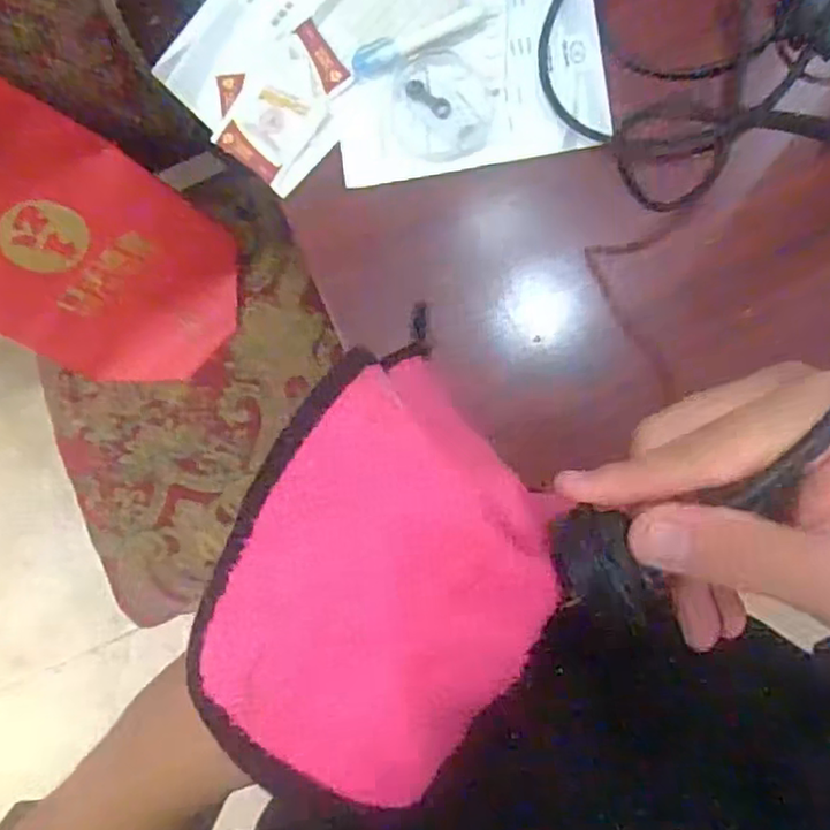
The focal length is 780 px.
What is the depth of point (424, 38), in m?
0.610
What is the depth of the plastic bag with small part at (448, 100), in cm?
62.8
